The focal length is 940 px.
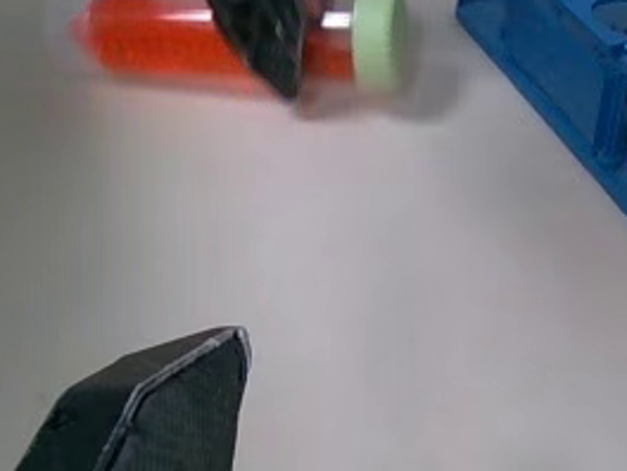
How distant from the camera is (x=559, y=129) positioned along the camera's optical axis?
29.7cm

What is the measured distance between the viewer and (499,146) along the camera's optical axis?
30.1cm

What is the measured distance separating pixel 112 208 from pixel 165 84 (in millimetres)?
67

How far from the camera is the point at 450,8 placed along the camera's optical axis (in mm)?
372

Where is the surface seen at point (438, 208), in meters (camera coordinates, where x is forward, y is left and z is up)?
(0.277, -0.037, 0.008)

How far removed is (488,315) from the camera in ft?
0.789

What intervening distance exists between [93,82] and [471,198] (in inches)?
5.41

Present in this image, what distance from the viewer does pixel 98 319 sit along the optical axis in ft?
0.800

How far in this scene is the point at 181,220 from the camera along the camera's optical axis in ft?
0.899

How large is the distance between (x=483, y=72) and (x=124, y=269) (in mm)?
150

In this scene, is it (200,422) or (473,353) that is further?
(473,353)

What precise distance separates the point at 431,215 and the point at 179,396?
19.7 cm

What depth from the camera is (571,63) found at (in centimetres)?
31.9

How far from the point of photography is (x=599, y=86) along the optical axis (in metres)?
0.306

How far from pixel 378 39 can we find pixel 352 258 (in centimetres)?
8.0

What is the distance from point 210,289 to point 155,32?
105mm

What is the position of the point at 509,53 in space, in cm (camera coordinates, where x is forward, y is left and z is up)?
(33.0, -6.9, 6.4)

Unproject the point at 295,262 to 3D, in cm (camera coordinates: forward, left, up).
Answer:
(25.9, 0.4, -0.8)

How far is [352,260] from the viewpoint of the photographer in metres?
0.259
